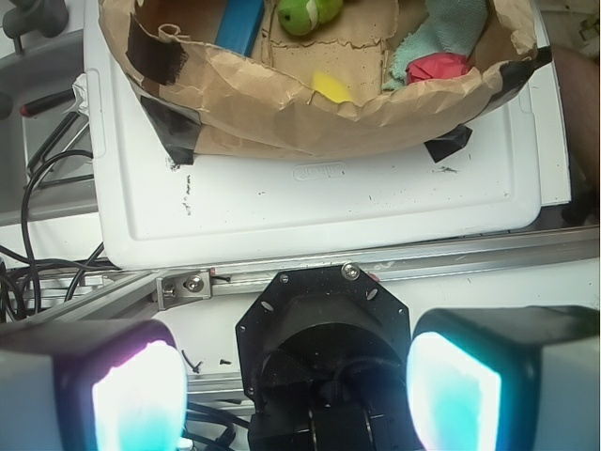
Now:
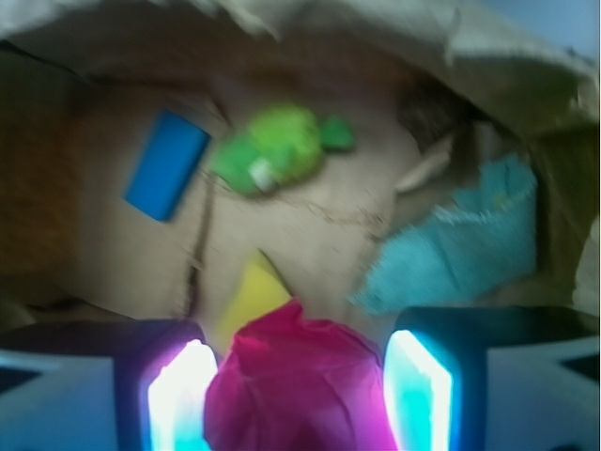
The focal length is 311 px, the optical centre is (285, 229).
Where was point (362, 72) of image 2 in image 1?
out of view
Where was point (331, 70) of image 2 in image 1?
out of view
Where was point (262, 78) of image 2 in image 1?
out of view
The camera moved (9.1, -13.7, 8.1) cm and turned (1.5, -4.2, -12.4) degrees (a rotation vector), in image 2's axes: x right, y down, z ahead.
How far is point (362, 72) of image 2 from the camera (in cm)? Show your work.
In image 1: out of view, so can't triangulate
Depth ≈ 17.3 cm
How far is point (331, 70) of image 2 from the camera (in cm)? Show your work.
In image 1: out of view, so can't triangulate
Depth ≈ 17.5 cm
